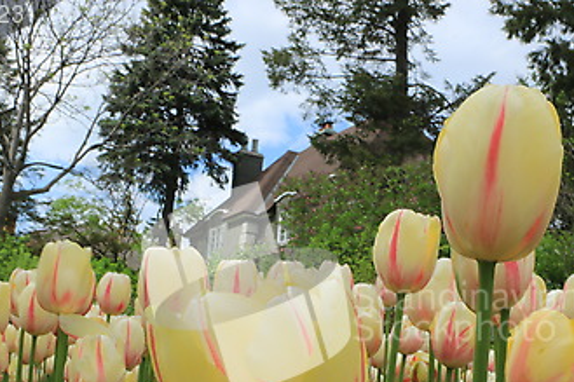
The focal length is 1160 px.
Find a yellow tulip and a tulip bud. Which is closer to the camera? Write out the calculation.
Yellow tulip: pixel (262, 374), depth ≈ 37.1 cm
Tulip bud: pixel (499, 171), depth ≈ 43.1 cm
Comparison: 37.1 < 43.1
Answer: yellow tulip
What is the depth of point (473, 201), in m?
0.43
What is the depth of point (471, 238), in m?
0.43
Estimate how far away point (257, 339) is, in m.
0.37
